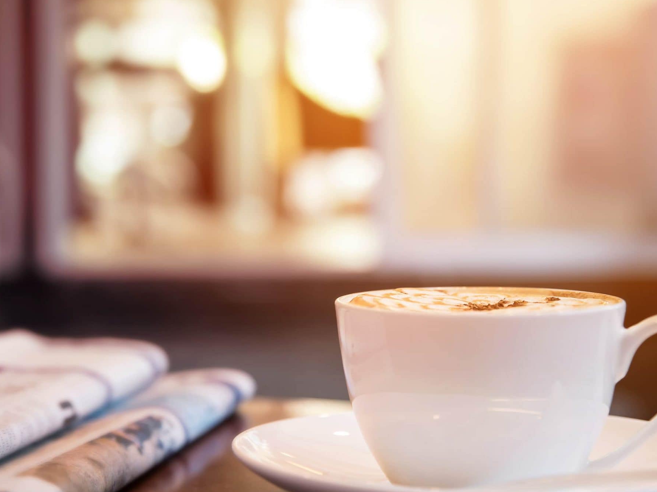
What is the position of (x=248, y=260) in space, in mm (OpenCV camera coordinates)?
(-344, 60, 3912)

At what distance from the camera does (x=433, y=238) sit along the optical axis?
392 centimetres

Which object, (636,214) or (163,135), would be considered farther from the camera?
(163,135)

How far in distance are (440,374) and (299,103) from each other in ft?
22.1

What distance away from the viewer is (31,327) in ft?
9.64

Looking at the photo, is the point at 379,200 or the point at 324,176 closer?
the point at 379,200

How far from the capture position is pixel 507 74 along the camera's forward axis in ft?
12.8

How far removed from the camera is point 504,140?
3933 millimetres

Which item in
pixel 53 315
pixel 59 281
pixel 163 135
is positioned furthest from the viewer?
pixel 163 135

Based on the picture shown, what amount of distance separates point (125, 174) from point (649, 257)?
121 inches

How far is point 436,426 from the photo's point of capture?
1.32ft

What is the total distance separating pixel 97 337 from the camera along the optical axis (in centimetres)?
272

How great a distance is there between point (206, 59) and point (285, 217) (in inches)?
52.1

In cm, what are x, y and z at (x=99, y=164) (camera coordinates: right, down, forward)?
(-148, -52, 581)

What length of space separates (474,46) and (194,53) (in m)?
3.14

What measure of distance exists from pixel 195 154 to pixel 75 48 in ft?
8.56

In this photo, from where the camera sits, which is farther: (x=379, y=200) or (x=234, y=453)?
(x=379, y=200)

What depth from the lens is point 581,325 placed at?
0.39 meters

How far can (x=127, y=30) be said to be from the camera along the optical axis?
590 centimetres

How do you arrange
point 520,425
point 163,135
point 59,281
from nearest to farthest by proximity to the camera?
point 520,425 → point 59,281 → point 163,135

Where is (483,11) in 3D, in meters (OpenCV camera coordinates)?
(0.65, -0.99, 3.86)

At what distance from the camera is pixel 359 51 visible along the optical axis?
676 cm

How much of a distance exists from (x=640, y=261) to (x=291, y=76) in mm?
3626
